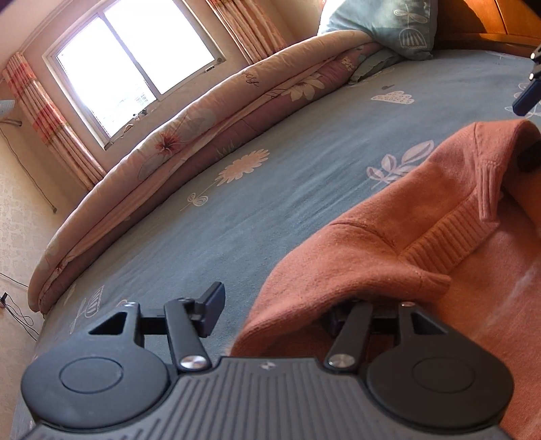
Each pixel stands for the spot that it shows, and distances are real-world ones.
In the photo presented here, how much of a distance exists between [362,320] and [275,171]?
0.418 m

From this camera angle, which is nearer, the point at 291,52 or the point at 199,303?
the point at 199,303

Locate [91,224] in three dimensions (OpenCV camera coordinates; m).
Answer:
(-0.619, -0.014, 0.730)

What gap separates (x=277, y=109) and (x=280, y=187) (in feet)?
1.449

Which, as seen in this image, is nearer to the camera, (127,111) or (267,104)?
(267,104)

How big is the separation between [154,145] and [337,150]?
56.6cm

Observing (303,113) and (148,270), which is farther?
(303,113)

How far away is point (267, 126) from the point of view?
2.448 ft

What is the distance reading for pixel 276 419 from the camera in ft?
0.138

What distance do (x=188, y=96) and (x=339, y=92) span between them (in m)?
1.780

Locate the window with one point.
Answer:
(135,64)

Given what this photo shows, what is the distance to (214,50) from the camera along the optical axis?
1.859m

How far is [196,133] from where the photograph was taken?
71.1 cm

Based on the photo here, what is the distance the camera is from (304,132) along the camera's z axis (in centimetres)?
56.0

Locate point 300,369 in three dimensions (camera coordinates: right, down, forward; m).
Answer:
(0.008, 0.037, 0.058)

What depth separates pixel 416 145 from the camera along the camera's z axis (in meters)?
0.303

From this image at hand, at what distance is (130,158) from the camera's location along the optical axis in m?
0.701

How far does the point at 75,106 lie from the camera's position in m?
1.686
